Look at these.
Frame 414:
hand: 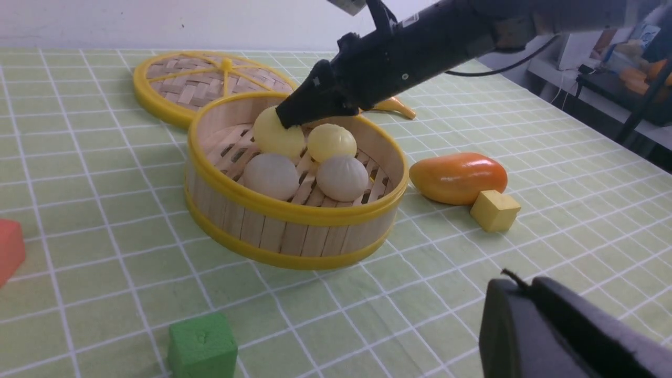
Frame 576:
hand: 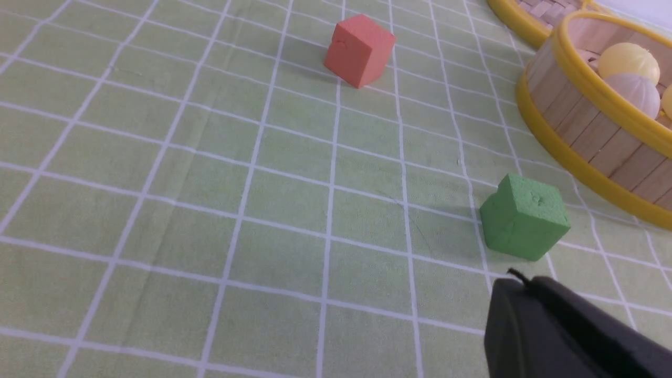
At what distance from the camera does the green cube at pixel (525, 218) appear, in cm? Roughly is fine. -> 27 centimeters
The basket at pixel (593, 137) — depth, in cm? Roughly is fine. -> 36 centimeters
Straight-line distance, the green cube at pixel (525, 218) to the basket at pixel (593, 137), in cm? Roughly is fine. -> 14 centimeters
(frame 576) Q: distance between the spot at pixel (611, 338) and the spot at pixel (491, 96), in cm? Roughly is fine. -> 36 centimeters
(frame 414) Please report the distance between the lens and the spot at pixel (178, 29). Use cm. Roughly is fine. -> 71 centimeters
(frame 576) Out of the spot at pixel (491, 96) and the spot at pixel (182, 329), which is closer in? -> the spot at pixel (182, 329)
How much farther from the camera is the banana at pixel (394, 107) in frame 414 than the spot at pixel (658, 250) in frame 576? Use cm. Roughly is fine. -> 41 centimeters
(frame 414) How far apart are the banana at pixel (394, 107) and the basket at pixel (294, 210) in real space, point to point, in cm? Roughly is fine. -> 42 centimeters
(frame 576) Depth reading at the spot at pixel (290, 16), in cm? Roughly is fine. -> 40 centimeters
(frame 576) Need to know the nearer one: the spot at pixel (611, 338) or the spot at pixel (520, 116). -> the spot at pixel (611, 338)
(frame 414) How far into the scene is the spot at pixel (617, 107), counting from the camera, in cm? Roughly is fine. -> 125 centimeters
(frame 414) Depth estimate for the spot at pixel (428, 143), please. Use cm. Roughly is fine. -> 74 centimeters
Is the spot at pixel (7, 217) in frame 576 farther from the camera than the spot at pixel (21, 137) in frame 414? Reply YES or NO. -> NO
